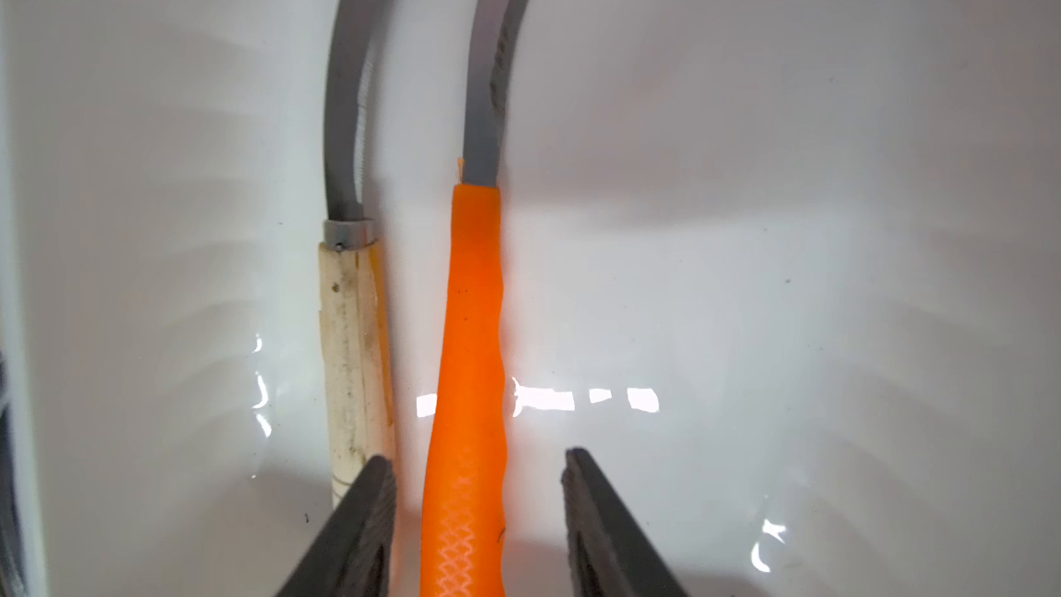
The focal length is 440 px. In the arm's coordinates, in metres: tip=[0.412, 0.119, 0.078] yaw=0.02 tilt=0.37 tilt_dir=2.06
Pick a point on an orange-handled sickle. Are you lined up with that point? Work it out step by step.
Orange-handled sickle: at (468, 395)
Spot straight below the gripper: (509, 376)
Offset right in the picture: about -0.013 m
Offset up in the picture: about -0.004 m
Picture right, in the arm's axes = (cos(yaw), sin(yaw)) = (cos(0.02), sin(0.02)) = (1.000, 0.020)
Picture up, in the arm's axes = (-sin(yaw), cos(yaw)) = (-0.020, 1.000)
Move = offset right * picture right + offset up * picture up = -0.013 * (1.000, 0.020) + (-0.004) * (-0.020, 1.000) = (-0.013, -0.004) m
Target = tip + move = (0.412, 0.119) + (-0.013, -0.004) = (0.399, 0.115) m
Distance to move = sqrt((-0.013)^2 + (-0.004)^2) = 0.014 m
Lined up (within 0.02 m)? 0.014 < 0.02, so yes
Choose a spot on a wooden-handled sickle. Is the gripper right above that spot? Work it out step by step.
Wooden-handled sickle: at (353, 341)
Spot straight below the gripper: (509, 376)
Offset right in the picture: about -0.053 m
Offset up in the picture: about 0.009 m
Picture right, in the arm's axes = (cos(yaw), sin(yaw)) = (cos(0.02), sin(0.02)) = (1.000, 0.020)
Picture up, in the arm's axes = (-sin(yaw), cos(yaw)) = (-0.020, 1.000)
Move = offset right * picture right + offset up * picture up = -0.053 * (1.000, 0.020) + 0.009 * (-0.020, 1.000) = (-0.053, 0.008) m
Target = tip + move = (0.412, 0.119) + (-0.053, 0.008) = (0.359, 0.127) m
Distance to move = sqrt((-0.053)^2 + 0.008^2) = 0.054 m
Lined up (within 0.02 m)? 0.054 >= 0.02, so no
